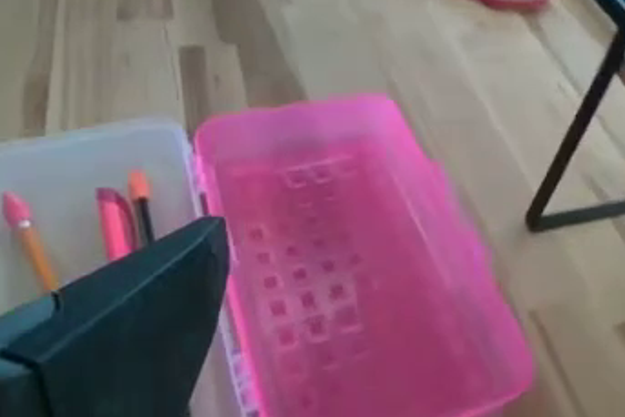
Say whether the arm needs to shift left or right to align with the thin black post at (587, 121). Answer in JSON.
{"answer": "right"}
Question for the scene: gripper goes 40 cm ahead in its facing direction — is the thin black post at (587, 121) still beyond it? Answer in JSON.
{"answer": false}
